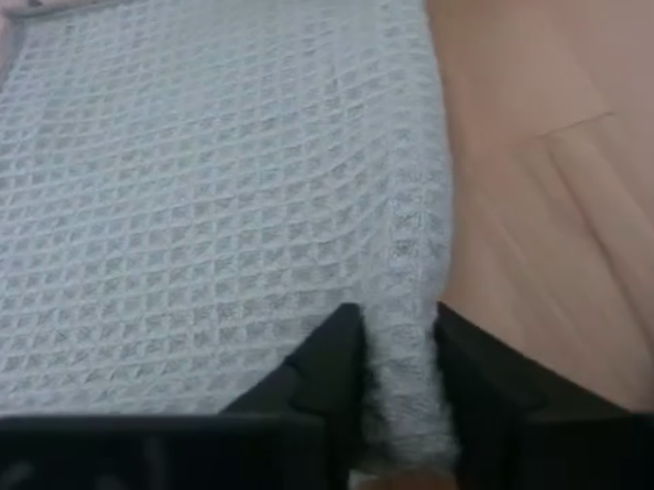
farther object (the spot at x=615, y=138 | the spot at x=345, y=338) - The spot at x=615, y=138
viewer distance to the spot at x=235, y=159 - 5.6 inches
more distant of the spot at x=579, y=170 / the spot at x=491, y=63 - The spot at x=491, y=63
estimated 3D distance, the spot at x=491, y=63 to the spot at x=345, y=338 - 3.9 inches
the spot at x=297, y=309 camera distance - 4.5 inches
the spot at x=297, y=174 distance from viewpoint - 5.2 inches
